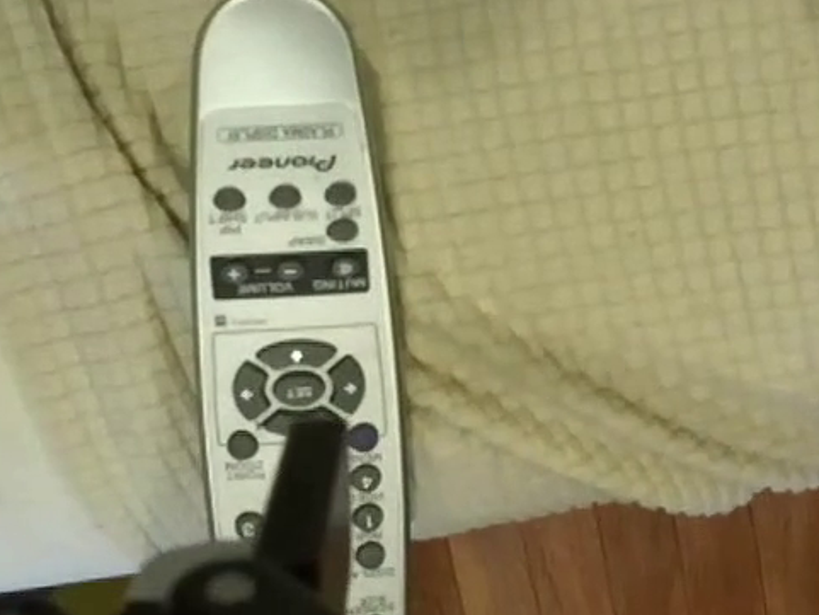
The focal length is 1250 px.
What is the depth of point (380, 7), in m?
0.298
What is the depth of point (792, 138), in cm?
29.3
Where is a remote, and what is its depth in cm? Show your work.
Pixel: (286, 183)
Opposite edges: (198, 322), (392, 311)
Apparent size = sqrt((392 - 198)^2 + (322 - 311)^2) = 194 px
True size: about 4.3 cm
Depth = focal length * true size / apparent size = 1250 * 4.3 / 194 = 27.7 cm
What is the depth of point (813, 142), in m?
0.293
